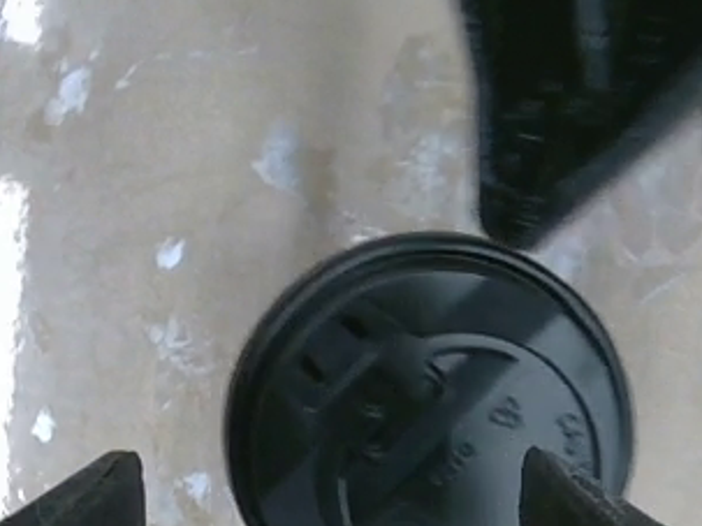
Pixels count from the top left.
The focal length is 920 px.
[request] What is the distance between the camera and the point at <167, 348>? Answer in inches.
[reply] 11.8 inches
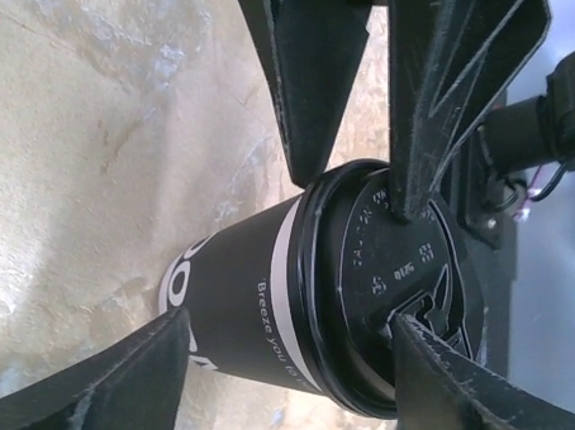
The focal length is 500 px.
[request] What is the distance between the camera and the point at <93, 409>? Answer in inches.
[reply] 3.2 inches
